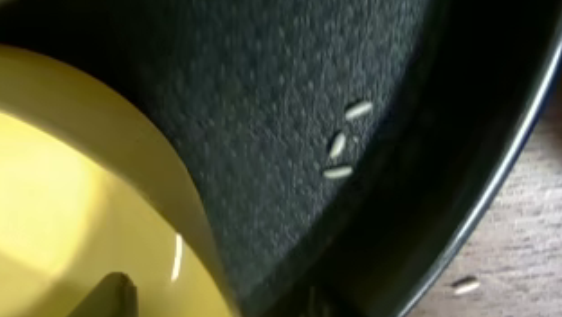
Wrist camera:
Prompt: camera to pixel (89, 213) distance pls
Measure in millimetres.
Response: Looking through the camera, pixel (89, 213) is about 135 mm away.

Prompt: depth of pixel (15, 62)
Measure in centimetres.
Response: The camera sees pixel (15, 62) at a depth of 10 cm.

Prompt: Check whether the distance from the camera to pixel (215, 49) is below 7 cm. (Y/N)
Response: N

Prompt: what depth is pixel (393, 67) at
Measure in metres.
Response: Relative to the camera, pixel (393, 67) sits at a depth of 0.13 m.

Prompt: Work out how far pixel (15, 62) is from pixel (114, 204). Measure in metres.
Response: Straight-line distance, pixel (15, 62) to pixel (114, 204): 0.04 m.

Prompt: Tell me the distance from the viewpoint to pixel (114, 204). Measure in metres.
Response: Pixel (114, 204) appears at a camera distance of 0.13 m.

